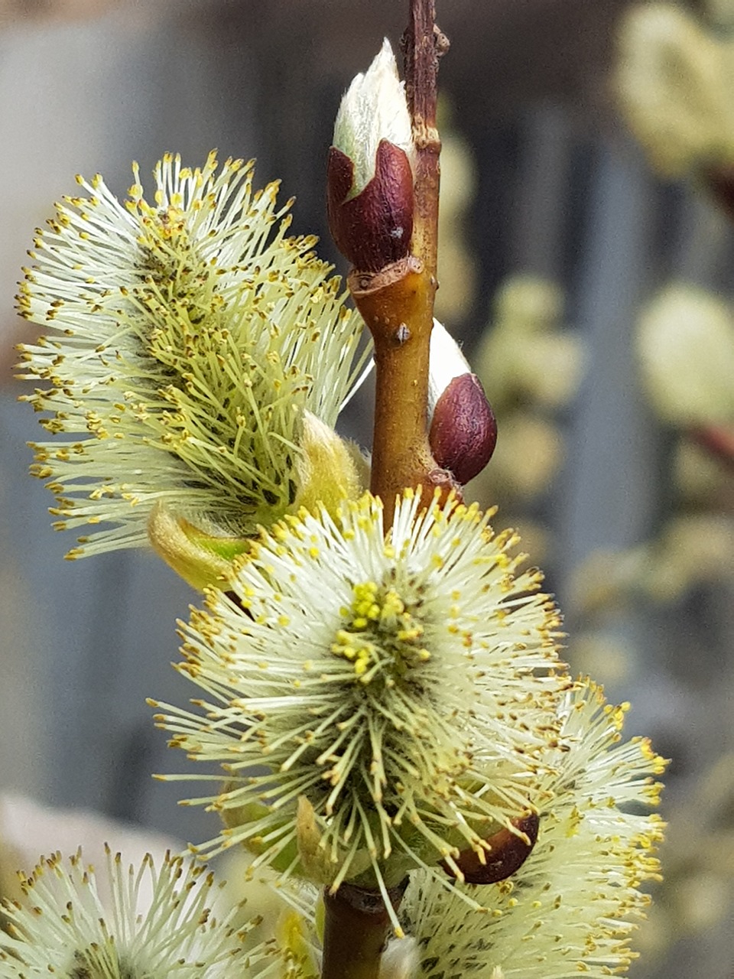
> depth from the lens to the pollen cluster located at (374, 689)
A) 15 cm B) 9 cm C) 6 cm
B)
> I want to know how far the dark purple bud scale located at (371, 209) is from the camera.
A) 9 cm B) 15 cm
A)
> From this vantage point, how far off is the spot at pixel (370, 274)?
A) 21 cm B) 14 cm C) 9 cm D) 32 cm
C)
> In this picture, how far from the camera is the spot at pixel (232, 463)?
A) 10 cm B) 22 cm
A)
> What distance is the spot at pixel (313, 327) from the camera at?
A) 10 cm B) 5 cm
A)
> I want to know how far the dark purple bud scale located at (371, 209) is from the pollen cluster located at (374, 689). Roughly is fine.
3 cm
